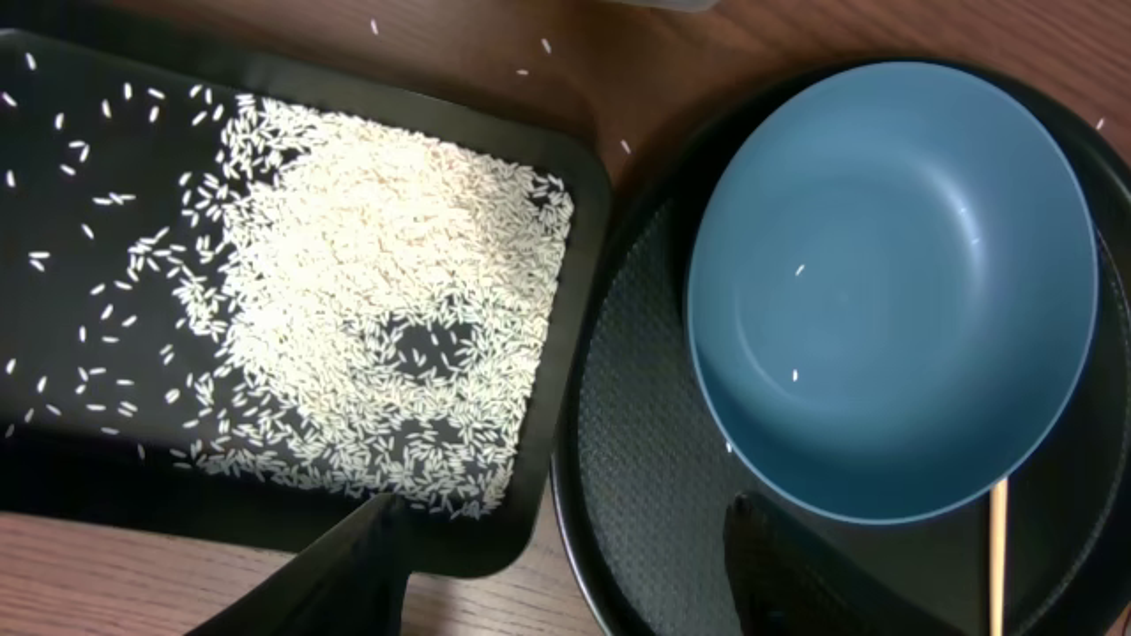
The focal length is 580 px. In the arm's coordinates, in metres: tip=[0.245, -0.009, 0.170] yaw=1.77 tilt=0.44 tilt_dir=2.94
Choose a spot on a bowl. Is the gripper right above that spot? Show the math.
Bowl: at (893, 274)
Spot straight below the gripper: (498, 369)
Offset right in the picture ≈ 0.202 m
Offset up in the picture ≈ 0.048 m
Picture right, in the arm's axes = (cos(yaw), sin(yaw)) = (cos(1.77), sin(1.77)) = (-0.198, 0.980)
Picture up, in the arm's axes = (-sin(yaw), cos(yaw)) = (-0.980, -0.198)
Move = offset right · picture right + offset up · picture up = 0.202 · (-0.198, 0.980) + 0.048 · (-0.980, -0.198) = (-0.087, 0.188) m
New position = tip + move = (0.245, -0.009) + (-0.087, 0.188) = (0.158, 0.179) m
Length of the move = √((-0.087)² + 0.188²) = 0.207 m
Lined up (within 0.02 m)? 0.207 ≥ 0.02, so no
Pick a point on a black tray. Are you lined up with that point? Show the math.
Black tray: at (76, 476)
Spot straight below the gripper: (498, 369)
Offset right in the picture ≈ -0.175 m
Offset up in the picture ≈ -0.043 m
Picture right, in the arm's axes = (cos(yaw), sin(yaw)) = (cos(1.77), sin(1.77)) = (-0.198, 0.980)
Picture up, in the arm's axes = (-sin(yaw), cos(yaw)) = (-0.980, -0.198)
Move = offset right · picture right + offset up · picture up = -0.175 · (-0.198, 0.980) + (-0.043) · (-0.980, -0.198) = (0.077, -0.163) m
New position = tip + move = (0.245, -0.009) + (0.077, -0.163) = (0.322, -0.172) m
Length of the move = √(0.077² + (-0.163)²) = 0.180 m
Lined up (within 0.02 m)? 0.180 ≥ 0.02, so no
